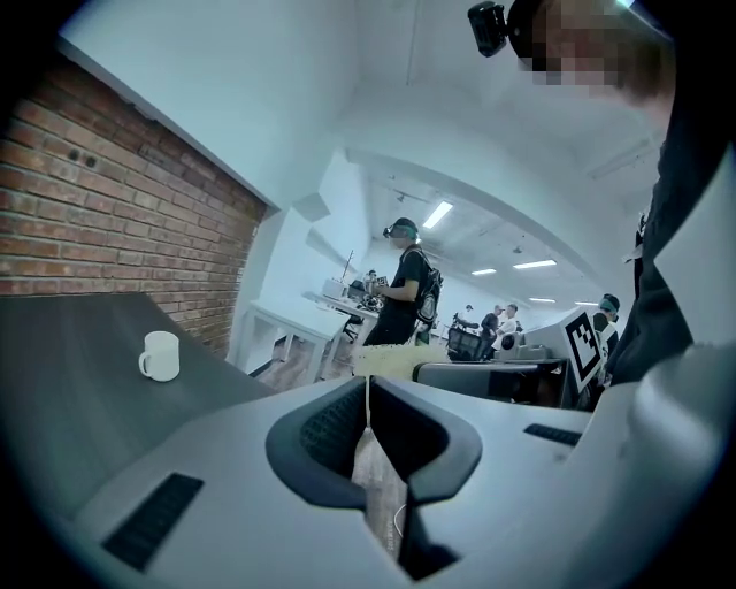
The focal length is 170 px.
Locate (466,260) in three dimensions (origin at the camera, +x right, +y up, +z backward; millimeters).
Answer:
(2446, 782, -3988)

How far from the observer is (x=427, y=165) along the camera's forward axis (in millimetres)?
1238

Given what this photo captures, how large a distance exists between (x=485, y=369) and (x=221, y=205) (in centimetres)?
128.1

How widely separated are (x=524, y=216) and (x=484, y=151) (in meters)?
0.73

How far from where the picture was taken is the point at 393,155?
49.18 inches

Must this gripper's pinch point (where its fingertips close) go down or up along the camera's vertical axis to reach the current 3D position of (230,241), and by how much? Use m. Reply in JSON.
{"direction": "up", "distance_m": 0.394}

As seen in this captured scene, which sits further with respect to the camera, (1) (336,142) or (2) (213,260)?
(1) (336,142)

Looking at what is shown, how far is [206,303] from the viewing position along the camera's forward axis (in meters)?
0.91

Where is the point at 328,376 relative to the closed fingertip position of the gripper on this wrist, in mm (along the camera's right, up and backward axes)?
(-507, -1006, -1899)

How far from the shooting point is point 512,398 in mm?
95

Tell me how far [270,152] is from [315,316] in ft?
3.83

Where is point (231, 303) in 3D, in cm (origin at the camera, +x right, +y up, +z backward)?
(-108.0, -9.0, -117.0)

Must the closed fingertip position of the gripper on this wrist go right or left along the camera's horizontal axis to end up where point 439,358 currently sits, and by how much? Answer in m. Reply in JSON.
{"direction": "right", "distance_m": 0.058}

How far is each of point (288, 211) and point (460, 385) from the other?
1.44 metres

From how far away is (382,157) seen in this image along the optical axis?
1.28 meters

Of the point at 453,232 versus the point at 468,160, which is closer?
the point at 468,160

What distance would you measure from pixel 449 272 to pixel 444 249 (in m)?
0.59

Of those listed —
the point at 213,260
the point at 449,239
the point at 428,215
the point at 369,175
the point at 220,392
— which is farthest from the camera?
the point at 449,239

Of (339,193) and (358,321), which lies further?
(358,321)

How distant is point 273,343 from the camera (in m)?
1.64

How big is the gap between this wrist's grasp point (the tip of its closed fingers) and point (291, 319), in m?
1.08

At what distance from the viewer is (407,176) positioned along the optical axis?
1420mm

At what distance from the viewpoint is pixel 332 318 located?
149.4 centimetres

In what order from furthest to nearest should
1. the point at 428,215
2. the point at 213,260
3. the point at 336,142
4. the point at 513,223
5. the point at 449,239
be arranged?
the point at 449,239
the point at 428,215
the point at 513,223
the point at 336,142
the point at 213,260

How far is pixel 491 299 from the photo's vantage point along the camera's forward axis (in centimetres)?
394.9

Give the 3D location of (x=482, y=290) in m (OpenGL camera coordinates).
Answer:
(2.900, 0.032, -3.975)

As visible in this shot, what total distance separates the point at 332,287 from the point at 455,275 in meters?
3.06
